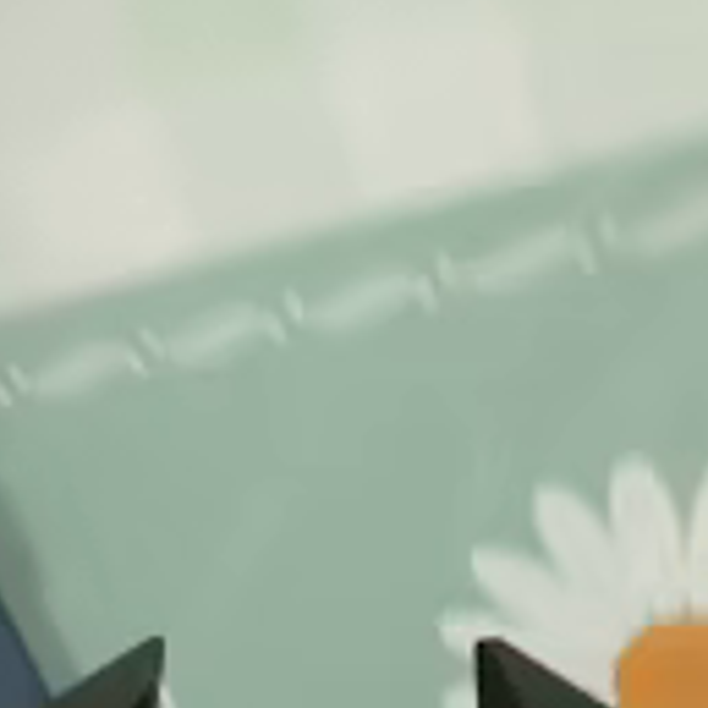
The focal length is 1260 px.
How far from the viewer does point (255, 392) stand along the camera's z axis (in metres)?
0.313

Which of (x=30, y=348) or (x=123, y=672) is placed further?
(x=30, y=348)

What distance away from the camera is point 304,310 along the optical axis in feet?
1.006

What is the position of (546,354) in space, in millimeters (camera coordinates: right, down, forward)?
(46, 0, 301)

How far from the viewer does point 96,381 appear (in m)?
0.319

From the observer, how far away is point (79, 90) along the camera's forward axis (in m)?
0.298

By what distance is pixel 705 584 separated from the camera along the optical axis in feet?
1.019

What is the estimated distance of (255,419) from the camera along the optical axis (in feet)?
1.037

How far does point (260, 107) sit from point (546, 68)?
0.213 ft

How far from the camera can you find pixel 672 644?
31.6 cm

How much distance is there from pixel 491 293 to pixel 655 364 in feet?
0.138

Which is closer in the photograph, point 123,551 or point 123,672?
point 123,672

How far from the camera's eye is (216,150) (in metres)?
0.298

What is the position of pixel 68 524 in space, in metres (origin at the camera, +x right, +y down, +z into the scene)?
(-0.077, 0.046, 0.334)

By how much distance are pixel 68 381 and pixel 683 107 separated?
0.162m

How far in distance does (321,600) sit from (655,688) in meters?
0.089

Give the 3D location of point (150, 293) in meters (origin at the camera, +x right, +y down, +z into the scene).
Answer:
(-0.050, -0.015, 0.310)

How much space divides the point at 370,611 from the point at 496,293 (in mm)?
91

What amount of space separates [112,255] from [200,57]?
52 mm

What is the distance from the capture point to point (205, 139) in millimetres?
298
